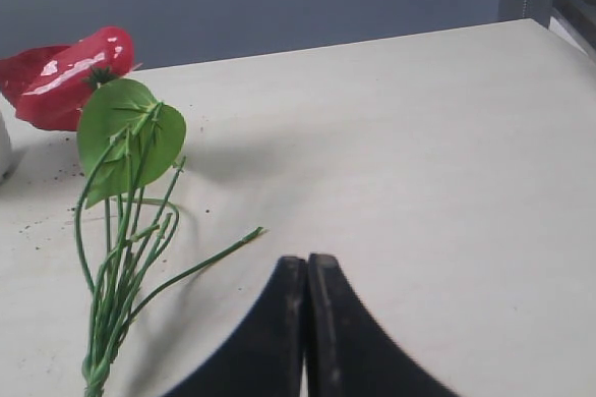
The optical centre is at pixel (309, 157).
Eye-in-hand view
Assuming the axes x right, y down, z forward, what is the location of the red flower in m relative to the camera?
(-0.205, -0.059, 0.399)

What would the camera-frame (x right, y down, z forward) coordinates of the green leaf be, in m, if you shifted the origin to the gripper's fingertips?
(-0.136, -0.068, 0.252)

